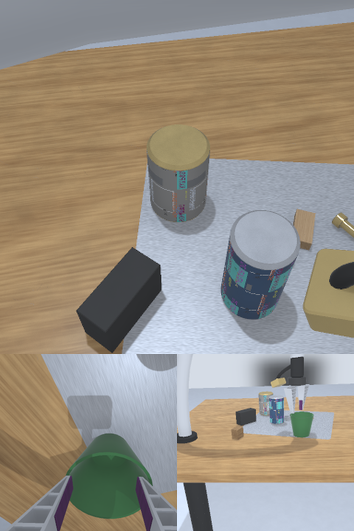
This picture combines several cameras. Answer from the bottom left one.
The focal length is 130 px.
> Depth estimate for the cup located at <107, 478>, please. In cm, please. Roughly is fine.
20 centimeters.
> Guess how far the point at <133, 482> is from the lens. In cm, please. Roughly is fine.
16 centimeters.
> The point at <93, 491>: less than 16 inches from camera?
Yes.
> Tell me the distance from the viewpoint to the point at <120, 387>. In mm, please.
164 millimeters.
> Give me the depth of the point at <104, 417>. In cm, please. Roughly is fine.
18 centimeters.
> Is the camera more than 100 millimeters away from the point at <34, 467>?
Yes.
